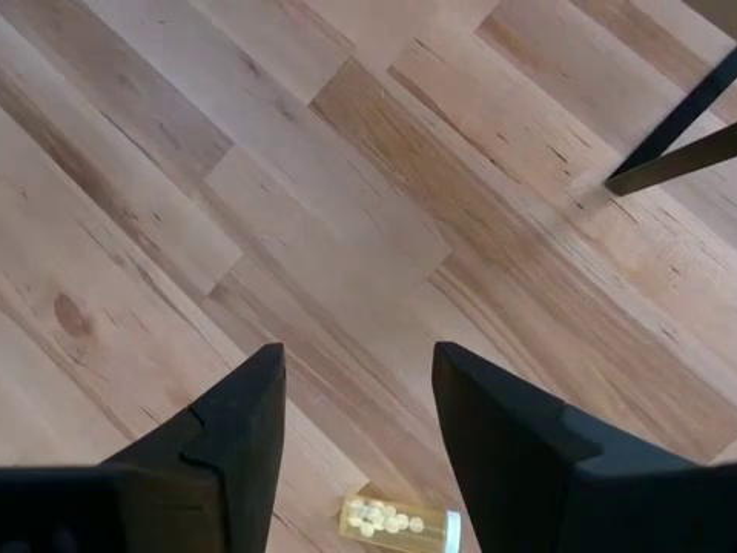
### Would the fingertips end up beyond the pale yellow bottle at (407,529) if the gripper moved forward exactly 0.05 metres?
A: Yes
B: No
B

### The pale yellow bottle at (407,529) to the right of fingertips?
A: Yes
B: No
A

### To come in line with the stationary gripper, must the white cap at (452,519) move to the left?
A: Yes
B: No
A

